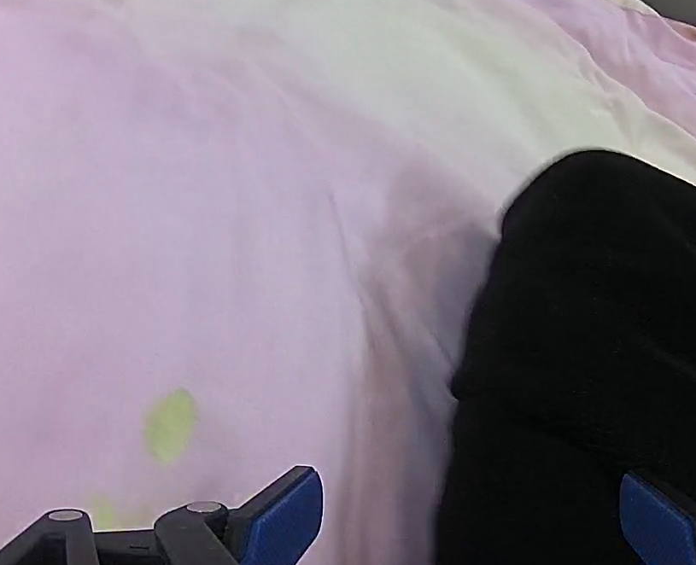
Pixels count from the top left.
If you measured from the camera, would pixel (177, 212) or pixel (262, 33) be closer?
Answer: pixel (177, 212)
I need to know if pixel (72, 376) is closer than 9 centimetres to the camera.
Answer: no
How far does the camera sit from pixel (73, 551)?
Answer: 8.4 centimetres
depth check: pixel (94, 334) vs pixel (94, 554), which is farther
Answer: pixel (94, 334)
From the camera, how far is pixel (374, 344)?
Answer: 23.9 centimetres
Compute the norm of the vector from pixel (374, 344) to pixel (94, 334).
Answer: 10.4 centimetres
